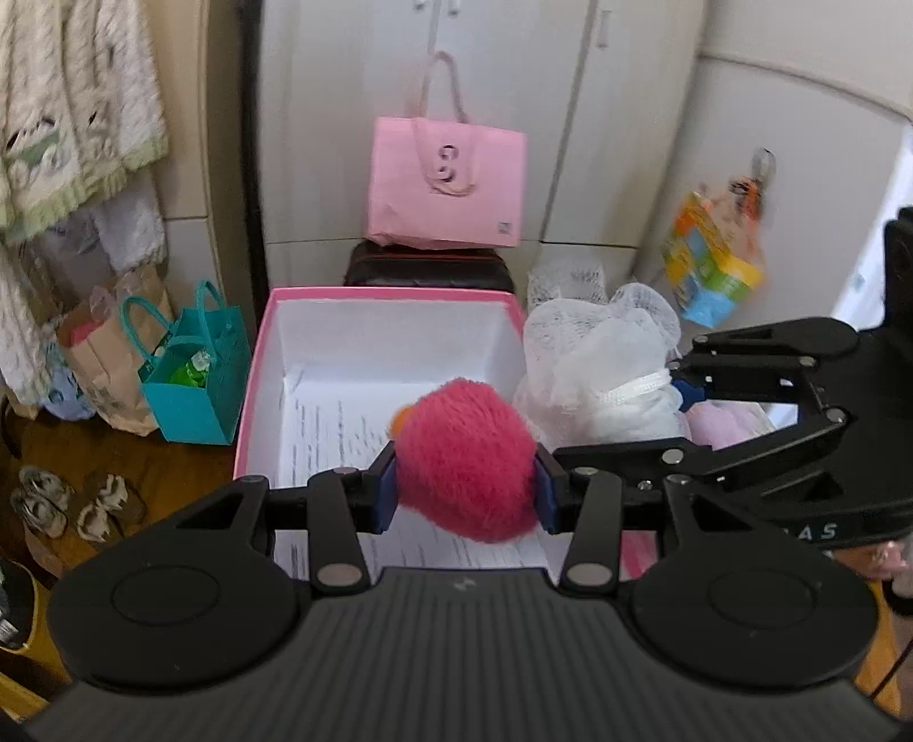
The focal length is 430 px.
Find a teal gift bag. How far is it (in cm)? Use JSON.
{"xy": [188, 413], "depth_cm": 74.6}
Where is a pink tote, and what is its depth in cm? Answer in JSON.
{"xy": [445, 181], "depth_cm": 80.6}
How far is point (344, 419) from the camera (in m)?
0.363
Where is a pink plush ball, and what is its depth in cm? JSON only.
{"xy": [464, 447], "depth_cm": 13.0}
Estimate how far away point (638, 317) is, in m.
0.148
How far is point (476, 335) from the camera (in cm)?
38.5
